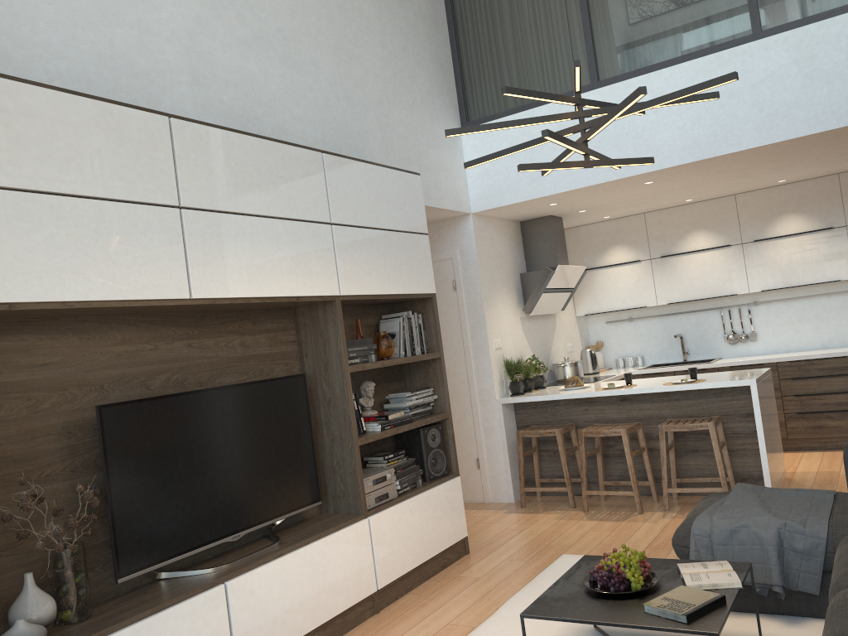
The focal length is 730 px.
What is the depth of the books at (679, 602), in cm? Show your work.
Edges: (643, 606), (724, 595)
True size ≈ 28.5 cm
Size in pixels = √((724 - 643)² + (606 - 595)²) = 82 px
Distance from the camera = focal length · true size / size in pixels = 730 · 28.5 / 82 = 253.7 cm
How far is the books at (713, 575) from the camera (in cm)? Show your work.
Edges: (681, 576), (737, 574)
True size ≈ 21.5 cm
Size in pixels = √((737 - 681)² + (576 - 574)²) = 56 px
Distance from the camera = focal length · true size / size in pixels = 730 · 21.5 / 56 = 280.3 cm
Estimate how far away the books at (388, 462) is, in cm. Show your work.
Edges: (366, 464), (410, 458)
True size ≈ 27.0 cm
Size in pixels = √((410 - 366)² + (464 - 458)²) = 44 px
Distance from the camera = focal length · true size / size in pixels = 730 · 27.0 / 44 = 448.0 cm
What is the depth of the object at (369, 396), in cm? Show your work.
Edges: (366, 380), (368, 415)
True size ≈ 20.8 cm
Size in pixels = √((368 - 366)² + (415 - 380)²) = 35 px
Distance from the camera = focal length · true size / size in pixels = 730 · 20.8 / 35 = 433.8 cm
